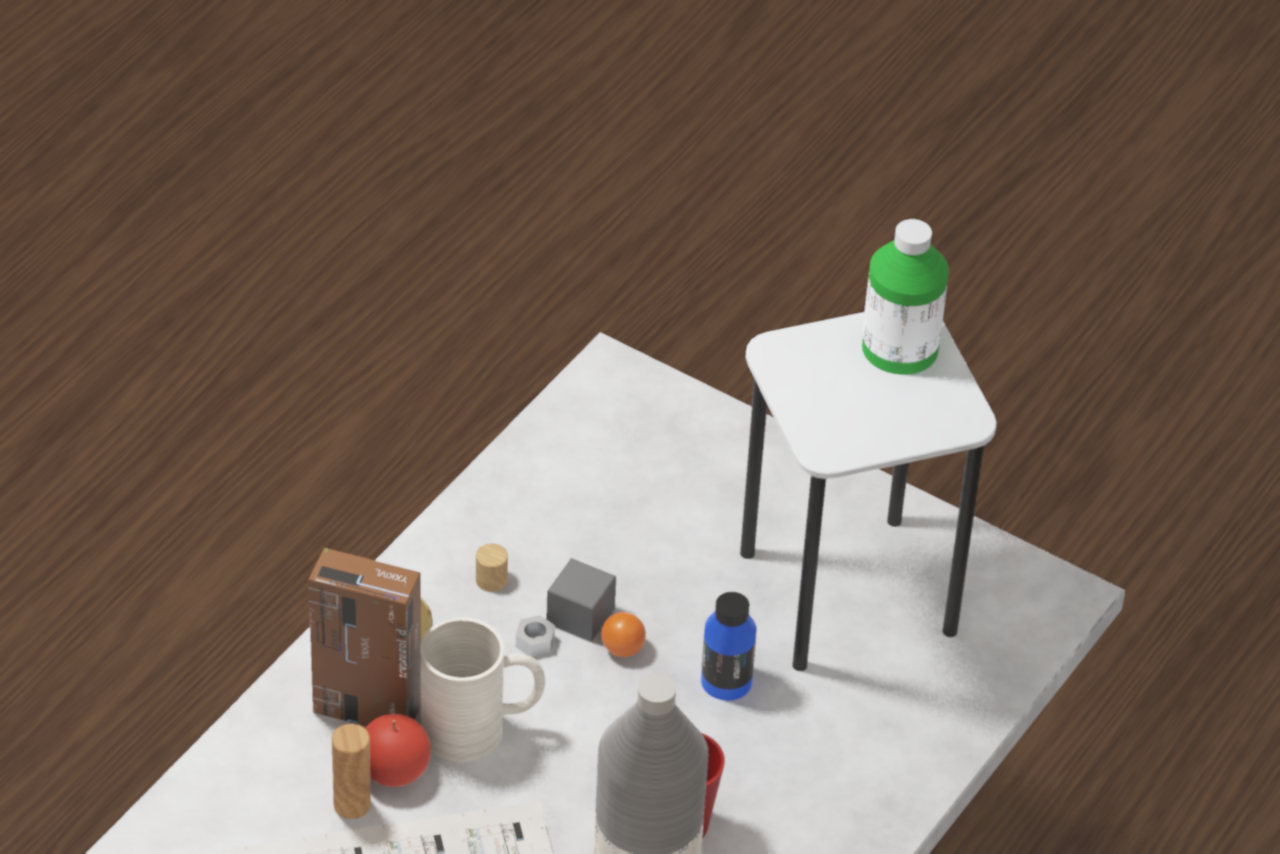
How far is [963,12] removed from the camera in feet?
16.97

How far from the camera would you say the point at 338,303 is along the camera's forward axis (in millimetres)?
4747

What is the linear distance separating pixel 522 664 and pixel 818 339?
0.38 meters

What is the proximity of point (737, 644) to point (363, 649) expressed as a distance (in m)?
0.33

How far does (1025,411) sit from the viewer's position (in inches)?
183.53

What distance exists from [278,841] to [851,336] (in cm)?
65.9

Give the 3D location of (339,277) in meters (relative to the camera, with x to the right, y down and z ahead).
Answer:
(-0.362, -0.180, 4.778)

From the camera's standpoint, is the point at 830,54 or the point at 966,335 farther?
the point at 830,54

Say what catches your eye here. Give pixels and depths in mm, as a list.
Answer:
- box (364, 638): 3383 mm
- ball (623, 634): 3507 mm

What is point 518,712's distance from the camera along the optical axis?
11.322 ft

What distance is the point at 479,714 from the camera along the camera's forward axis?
133.96 inches

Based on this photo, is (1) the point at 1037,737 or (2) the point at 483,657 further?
(1) the point at 1037,737

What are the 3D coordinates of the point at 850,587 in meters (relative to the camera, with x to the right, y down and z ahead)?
(0.191, 0.146, 3.603)

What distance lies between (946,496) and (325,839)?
53.65 inches

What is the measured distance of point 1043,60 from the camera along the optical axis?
5.11m

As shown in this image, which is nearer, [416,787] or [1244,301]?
[416,787]

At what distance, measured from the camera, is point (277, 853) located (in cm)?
336.5

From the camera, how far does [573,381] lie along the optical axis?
3.78 meters
